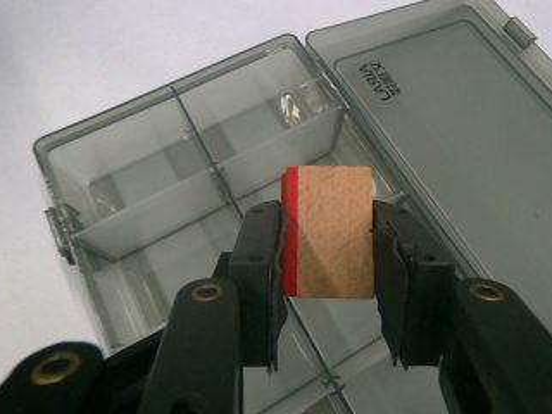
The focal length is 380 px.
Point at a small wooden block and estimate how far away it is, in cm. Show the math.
Position in the image: (326, 192)
Edge pixels: (326, 165), (328, 297)
Size in the image = sqrt((328 - 326)^2 + (297 - 165)^2) = 132 px
Actual size ≈ 3.0 cm
Depth = focal length * actual size / size in the image = 380 * 3.0 / 132 = 8.6 cm
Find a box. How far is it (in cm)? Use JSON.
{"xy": [420, 92], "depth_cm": 21.3}
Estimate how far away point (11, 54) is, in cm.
22.6
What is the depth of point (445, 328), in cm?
7.2
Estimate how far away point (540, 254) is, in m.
0.188
